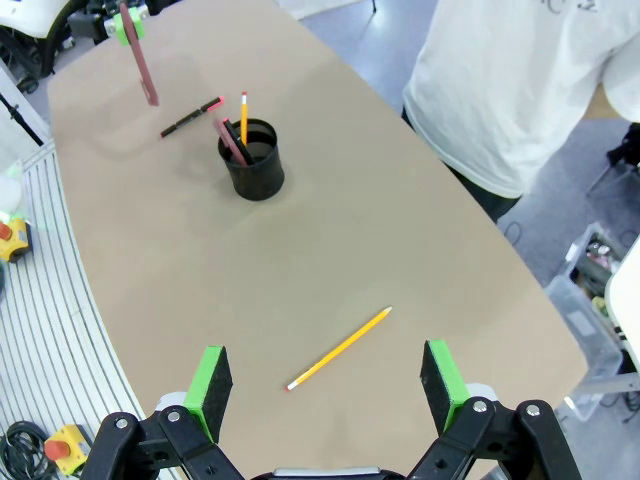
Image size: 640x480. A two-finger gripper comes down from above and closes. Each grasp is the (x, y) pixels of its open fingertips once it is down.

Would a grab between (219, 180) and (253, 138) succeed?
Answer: No

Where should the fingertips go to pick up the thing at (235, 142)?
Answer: [[209, 166], [263, 141]]

